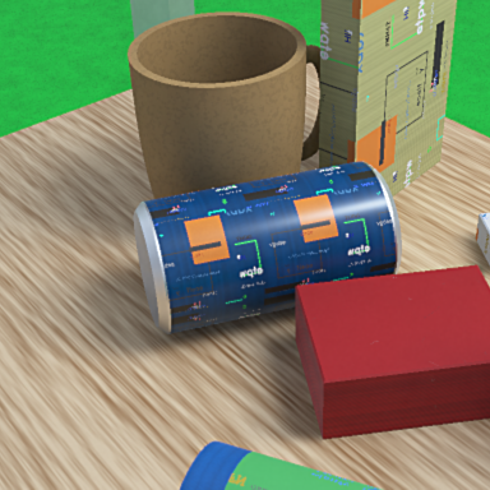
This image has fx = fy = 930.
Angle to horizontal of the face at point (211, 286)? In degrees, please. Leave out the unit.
77

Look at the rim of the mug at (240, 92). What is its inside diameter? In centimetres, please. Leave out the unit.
8.5

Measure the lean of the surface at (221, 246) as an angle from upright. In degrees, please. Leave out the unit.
43

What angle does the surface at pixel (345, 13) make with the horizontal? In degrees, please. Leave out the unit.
90

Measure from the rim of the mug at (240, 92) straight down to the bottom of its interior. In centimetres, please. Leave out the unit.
10.3

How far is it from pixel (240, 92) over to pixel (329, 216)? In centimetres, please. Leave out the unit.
7.6

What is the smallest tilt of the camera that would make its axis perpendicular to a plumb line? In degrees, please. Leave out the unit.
36

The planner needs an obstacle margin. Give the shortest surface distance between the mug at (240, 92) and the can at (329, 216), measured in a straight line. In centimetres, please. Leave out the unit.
0.6

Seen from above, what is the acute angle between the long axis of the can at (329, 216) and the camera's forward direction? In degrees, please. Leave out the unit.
76

